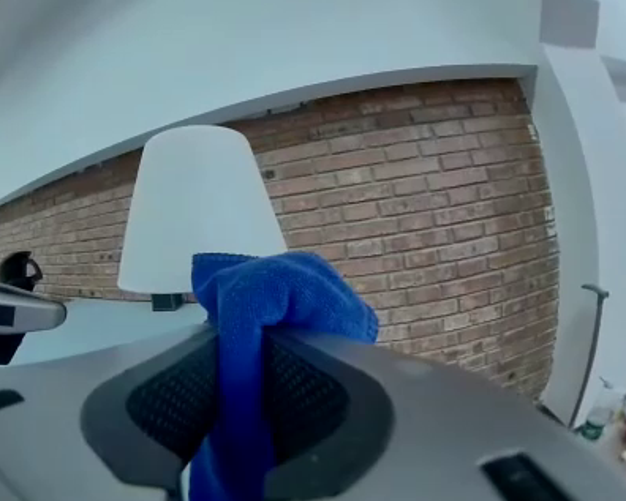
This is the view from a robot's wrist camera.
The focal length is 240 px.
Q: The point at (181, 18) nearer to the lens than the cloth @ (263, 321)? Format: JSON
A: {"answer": false}
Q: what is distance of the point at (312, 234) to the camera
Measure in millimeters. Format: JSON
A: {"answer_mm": 822}
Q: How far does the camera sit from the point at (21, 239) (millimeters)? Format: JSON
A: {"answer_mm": 884}
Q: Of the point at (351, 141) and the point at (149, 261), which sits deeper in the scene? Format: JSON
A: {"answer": "point at (351, 141)"}
